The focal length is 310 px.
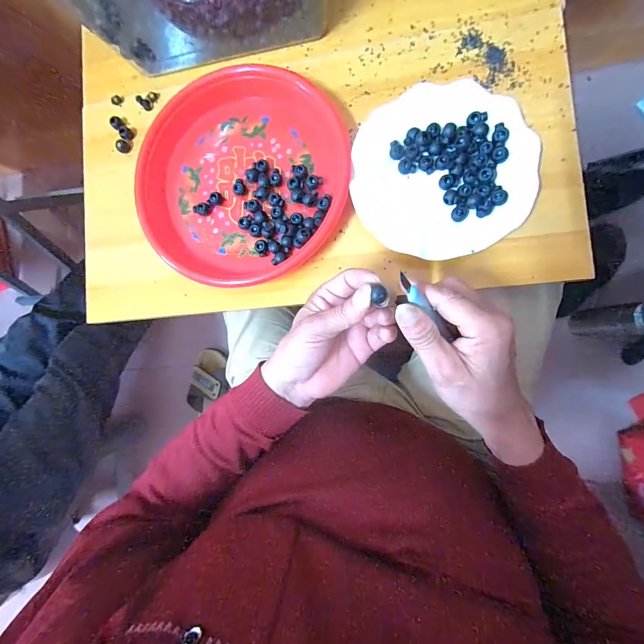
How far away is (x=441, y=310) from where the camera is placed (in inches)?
9.46

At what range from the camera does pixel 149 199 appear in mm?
377

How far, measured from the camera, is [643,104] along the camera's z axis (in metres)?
0.737

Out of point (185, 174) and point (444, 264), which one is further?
point (185, 174)

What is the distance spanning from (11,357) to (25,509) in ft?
0.979

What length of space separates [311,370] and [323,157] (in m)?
0.248

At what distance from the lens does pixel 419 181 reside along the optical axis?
1.122 ft

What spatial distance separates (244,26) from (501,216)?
0.358m

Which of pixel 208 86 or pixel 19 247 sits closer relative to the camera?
pixel 208 86

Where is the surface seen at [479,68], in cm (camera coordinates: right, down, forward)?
(17.5, -28.1, 34.1)

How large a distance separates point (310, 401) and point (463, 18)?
1.504ft

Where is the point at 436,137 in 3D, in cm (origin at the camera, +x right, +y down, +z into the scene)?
(12.3, -19.8, 32.9)

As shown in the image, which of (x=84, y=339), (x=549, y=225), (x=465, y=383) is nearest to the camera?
(x=465, y=383)

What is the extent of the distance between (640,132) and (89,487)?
1567mm

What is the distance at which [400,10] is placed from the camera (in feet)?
1.177

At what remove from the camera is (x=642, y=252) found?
71.5 cm

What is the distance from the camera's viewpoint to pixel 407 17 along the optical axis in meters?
0.356

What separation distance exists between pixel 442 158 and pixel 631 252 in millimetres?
720

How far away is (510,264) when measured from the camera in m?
0.328

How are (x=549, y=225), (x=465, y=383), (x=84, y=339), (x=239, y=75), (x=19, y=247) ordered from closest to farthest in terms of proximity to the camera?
(x=465, y=383) → (x=549, y=225) → (x=239, y=75) → (x=84, y=339) → (x=19, y=247)

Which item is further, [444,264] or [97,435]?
[97,435]

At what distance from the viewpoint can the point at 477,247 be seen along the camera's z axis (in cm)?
31.1

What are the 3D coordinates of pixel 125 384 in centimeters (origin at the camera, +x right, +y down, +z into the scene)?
(-49.8, 15.8, 77.8)
